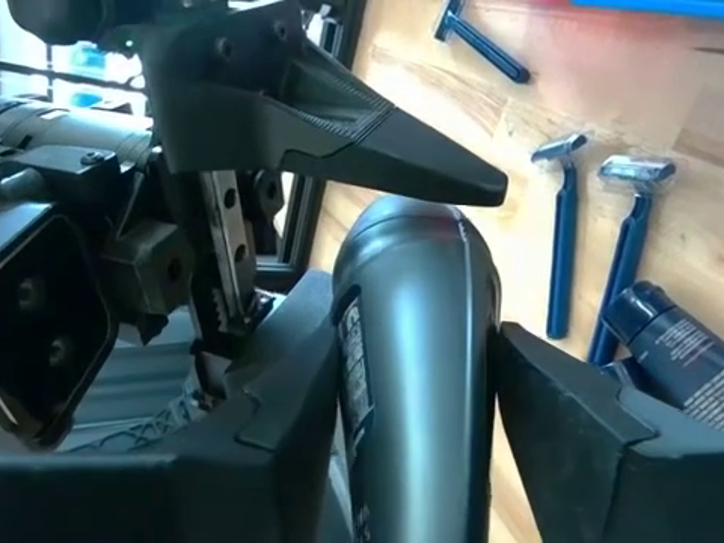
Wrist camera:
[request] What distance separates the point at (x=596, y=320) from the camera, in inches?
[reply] 10.3 in.
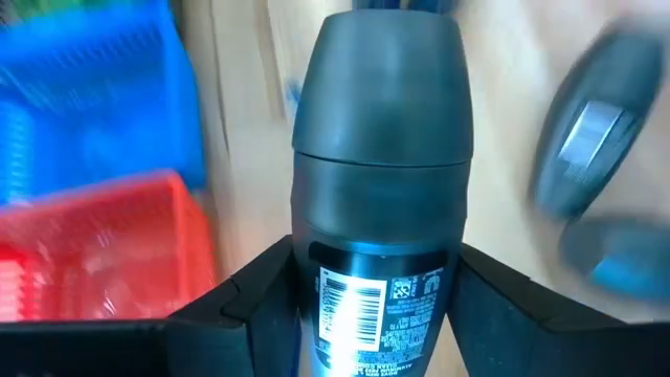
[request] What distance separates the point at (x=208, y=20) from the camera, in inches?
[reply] 10.3 in.
